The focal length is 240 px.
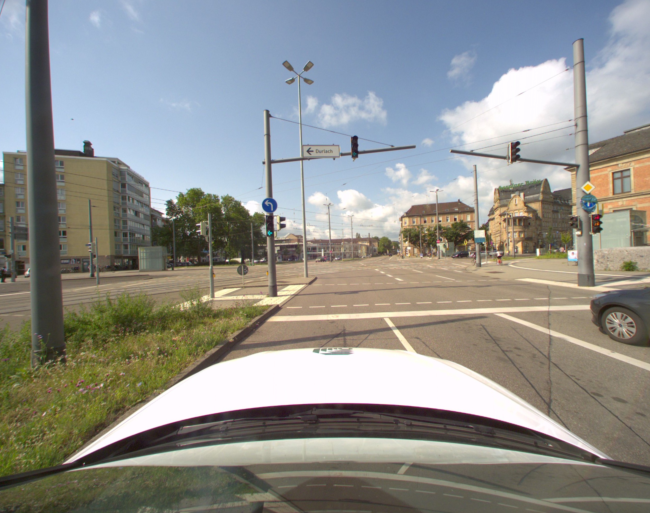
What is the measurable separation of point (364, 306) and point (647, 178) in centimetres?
3619

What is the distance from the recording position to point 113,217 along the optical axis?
5243 centimetres

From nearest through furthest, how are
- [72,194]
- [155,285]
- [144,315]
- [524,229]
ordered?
[144,315] → [155,285] → [72,194] → [524,229]

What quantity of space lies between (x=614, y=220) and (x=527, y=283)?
1623cm

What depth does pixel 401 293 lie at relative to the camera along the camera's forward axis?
994 centimetres

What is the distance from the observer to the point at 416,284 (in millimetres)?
12628

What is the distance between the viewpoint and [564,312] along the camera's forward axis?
6.24 m

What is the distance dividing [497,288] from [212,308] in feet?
37.4

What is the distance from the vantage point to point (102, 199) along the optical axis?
50119mm

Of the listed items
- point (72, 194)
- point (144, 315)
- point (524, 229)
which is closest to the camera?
point (144, 315)

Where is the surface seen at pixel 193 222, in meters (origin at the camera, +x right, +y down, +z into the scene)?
(-31.80, -8.05, 59.59)

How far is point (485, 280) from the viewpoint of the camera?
14.0 metres

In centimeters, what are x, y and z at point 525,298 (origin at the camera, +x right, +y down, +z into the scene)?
(682, 140, 815)

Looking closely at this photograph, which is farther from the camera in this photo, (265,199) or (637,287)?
(265,199)

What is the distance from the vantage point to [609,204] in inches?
1021

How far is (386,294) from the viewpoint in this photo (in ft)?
31.2

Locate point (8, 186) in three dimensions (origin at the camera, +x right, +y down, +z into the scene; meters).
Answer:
(-58.69, -12.97, 46.37)

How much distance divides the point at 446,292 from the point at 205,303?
8.67 meters

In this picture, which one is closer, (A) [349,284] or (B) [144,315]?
(B) [144,315]

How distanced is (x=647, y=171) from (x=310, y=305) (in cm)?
3757

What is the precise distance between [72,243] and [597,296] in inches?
2775

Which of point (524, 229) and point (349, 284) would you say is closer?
point (349, 284)

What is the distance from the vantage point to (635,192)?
2434 centimetres
